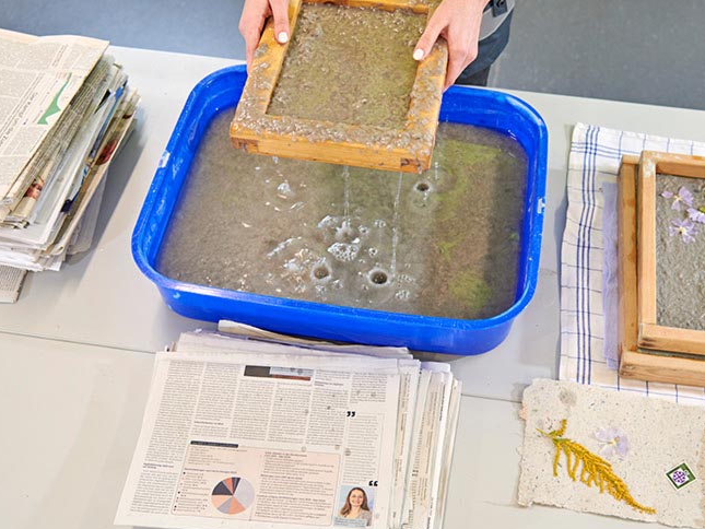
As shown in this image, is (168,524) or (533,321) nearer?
(168,524)

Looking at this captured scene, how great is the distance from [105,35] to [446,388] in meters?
2.15

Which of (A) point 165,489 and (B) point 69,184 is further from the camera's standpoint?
(B) point 69,184

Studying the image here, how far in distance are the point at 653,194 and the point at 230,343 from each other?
80cm

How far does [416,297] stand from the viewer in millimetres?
1440

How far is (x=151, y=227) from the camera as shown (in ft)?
4.78

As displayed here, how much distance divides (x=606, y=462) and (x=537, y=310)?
0.30 meters

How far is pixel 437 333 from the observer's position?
4.42 ft

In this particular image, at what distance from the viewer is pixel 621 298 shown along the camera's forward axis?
4.80ft

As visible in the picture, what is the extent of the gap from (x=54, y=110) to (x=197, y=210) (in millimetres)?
327

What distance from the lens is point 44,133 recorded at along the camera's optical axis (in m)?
1.52

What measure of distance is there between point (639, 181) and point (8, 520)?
4.00 feet

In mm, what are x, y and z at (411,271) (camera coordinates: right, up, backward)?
(105, -12, -1475)

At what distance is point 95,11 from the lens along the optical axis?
3.04 m

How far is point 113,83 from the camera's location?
65.9 inches

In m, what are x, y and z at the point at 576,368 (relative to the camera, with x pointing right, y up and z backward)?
(0.39, -0.18, -1.42)

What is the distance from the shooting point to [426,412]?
1.36m

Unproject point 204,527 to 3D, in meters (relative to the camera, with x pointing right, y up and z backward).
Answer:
(-0.22, -0.39, -1.25)

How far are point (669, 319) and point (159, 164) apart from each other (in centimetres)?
94

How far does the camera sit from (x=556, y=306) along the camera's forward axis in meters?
1.49
